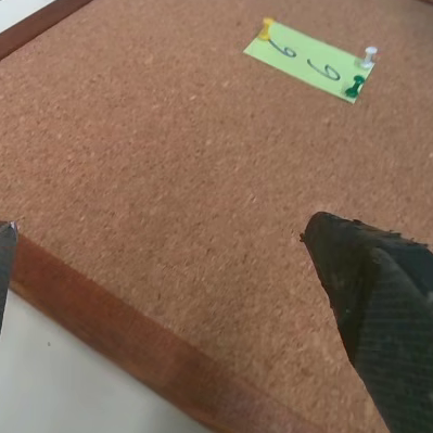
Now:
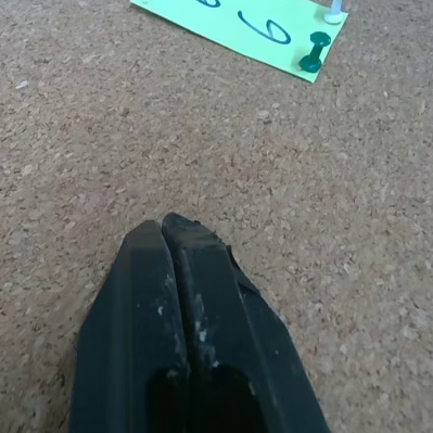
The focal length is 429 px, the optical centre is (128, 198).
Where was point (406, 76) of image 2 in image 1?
[408, 102]
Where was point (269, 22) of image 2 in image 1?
[326, 66]
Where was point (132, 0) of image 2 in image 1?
[244, 51]
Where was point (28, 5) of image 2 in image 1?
[182, 49]
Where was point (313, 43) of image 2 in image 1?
[354, 82]
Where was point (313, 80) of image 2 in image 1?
[353, 102]
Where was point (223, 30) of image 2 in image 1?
[299, 71]
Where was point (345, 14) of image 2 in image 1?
[373, 63]
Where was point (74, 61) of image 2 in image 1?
[218, 85]
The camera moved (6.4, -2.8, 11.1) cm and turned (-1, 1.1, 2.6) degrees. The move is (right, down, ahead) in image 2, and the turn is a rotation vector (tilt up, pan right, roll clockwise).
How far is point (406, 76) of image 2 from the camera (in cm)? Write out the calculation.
In image 1: (408, 102)
Lens distortion: too large to triangulate
Estimated depth ≈ 15.4 cm
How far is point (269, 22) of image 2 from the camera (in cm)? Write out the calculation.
In image 1: (326, 66)
Lens distortion: small
Without the rotation = (326, 66) rotated by (1, -1.1, -2.6) degrees = (311, 50)
Disparity in x = 311 - 269 = 42 px
Pixels from centre = 311 - 128 = 183 px
Depth = (focal length × move right - pixels from centre × move ahead) / disparity = (429 × 6.4 - 183 × 11.1) / 42 = (2745.6 - 2031.3) / 42 = 714.3 / 42 = 17.0 cm
